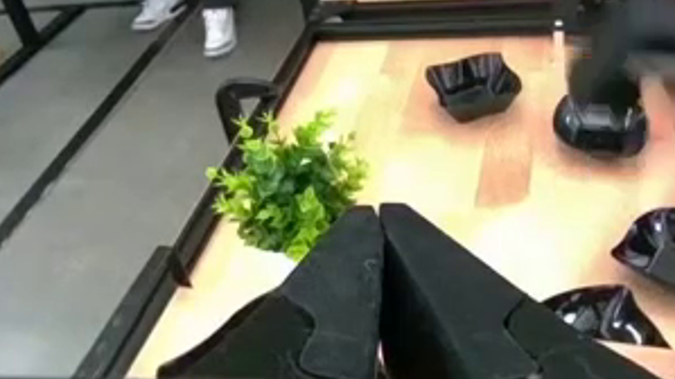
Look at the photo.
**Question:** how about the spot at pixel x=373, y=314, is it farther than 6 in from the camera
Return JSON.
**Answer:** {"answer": false}

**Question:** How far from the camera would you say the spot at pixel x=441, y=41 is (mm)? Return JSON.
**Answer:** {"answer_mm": 918}

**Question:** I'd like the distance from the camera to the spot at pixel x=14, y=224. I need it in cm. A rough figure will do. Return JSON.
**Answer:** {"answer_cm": 195}

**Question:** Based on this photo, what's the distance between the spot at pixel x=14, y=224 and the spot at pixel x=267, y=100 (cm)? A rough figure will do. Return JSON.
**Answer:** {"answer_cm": 137}

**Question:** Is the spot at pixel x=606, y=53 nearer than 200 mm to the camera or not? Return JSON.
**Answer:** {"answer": false}

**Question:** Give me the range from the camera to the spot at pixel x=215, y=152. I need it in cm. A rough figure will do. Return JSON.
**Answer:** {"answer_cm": 208}

